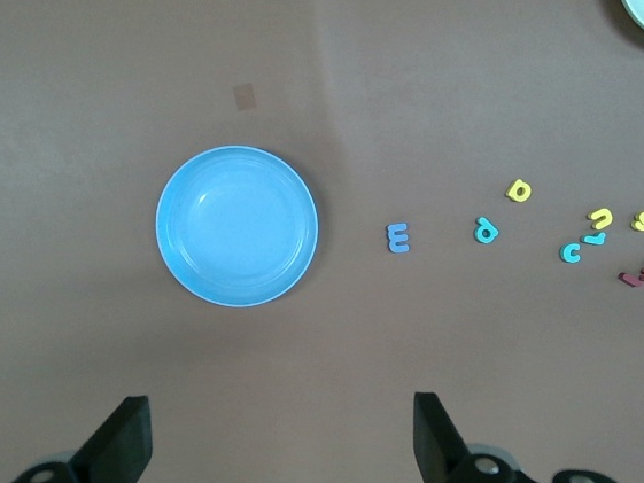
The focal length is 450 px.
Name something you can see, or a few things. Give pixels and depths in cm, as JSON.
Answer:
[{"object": "blue plate", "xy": [238, 226], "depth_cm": 55.9}]

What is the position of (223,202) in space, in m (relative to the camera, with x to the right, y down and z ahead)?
(-0.124, -0.049, 0.553)

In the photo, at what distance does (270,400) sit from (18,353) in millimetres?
341

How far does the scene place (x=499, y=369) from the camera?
23.63 inches

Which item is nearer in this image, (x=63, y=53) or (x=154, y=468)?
(x=63, y=53)

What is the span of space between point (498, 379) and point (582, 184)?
276 mm

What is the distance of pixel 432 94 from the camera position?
1.783 feet

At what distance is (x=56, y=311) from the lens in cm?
57.3

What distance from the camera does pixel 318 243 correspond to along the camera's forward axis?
1.863 feet

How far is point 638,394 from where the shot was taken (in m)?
0.610

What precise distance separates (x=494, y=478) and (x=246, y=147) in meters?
0.473

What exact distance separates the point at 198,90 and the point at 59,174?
0.206 metres

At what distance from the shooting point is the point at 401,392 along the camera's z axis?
23.70 inches

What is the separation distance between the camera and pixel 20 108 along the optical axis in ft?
1.749

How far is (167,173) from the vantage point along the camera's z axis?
55.0cm

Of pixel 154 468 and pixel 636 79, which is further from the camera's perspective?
pixel 154 468

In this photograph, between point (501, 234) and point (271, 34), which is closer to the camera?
point (271, 34)

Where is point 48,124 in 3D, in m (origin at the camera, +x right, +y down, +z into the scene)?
(-0.338, -0.145, 0.537)
